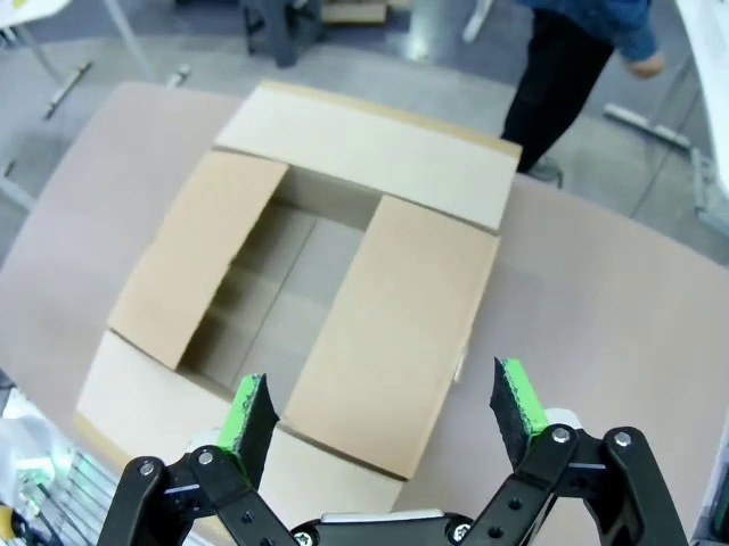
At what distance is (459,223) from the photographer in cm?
40.0

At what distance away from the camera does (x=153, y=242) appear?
0.426 metres

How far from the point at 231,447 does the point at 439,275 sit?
0.994 feet

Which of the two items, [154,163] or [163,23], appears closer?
[154,163]

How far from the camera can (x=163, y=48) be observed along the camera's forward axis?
2052mm

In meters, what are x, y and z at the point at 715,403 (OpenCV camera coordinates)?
(0.470, 0.164, 0.399)

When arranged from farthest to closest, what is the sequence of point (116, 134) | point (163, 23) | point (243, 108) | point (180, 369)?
point (163, 23)
point (116, 134)
point (243, 108)
point (180, 369)

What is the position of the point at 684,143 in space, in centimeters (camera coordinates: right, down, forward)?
(151.8, -65.6, 149.5)

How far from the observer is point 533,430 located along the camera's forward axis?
102 millimetres

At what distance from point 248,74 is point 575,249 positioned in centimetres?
190.9

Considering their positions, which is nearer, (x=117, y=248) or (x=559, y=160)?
(x=117, y=248)

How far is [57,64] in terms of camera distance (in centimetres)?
208.7

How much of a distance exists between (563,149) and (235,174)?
1.507 m

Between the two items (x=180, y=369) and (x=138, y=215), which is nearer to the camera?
(x=180, y=369)

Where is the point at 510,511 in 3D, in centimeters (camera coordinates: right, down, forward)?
(3.0, 4.7, 7.3)

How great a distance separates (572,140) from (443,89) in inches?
23.36

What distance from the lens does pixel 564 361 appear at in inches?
17.53

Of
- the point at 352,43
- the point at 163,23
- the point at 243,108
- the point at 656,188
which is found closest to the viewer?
the point at 243,108

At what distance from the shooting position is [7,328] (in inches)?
20.60

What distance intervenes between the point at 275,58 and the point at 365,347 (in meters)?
1.966

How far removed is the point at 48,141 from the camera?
180.9cm

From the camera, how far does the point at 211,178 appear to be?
44.9 centimetres

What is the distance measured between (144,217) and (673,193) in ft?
6.324
